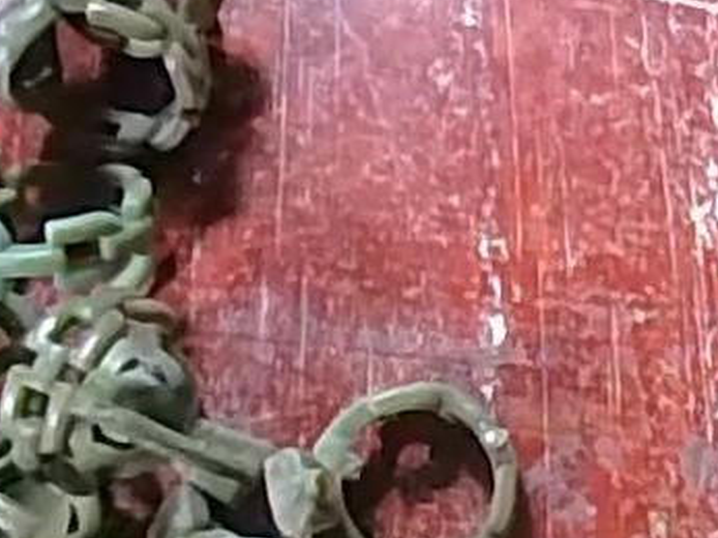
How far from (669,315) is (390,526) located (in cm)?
4.5

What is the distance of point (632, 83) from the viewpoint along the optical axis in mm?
157

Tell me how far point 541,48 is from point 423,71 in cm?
1.7

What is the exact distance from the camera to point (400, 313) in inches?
6.19

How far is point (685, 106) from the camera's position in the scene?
0.510 feet

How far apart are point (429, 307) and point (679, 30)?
51 millimetres

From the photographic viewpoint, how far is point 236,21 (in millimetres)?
168

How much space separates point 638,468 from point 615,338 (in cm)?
1.7

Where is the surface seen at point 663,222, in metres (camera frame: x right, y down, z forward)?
(0.040, -0.006, 0.153)

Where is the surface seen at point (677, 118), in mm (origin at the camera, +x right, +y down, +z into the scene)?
(43, -20, 155)

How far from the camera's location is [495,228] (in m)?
0.16

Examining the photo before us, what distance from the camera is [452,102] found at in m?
0.16

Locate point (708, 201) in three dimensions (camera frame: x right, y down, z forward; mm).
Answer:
(46, -9, 153)

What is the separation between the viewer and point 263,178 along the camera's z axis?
6.45 inches

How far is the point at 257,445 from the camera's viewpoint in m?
0.15

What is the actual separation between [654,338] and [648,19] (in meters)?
0.04

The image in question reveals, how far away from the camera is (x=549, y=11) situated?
0.528ft
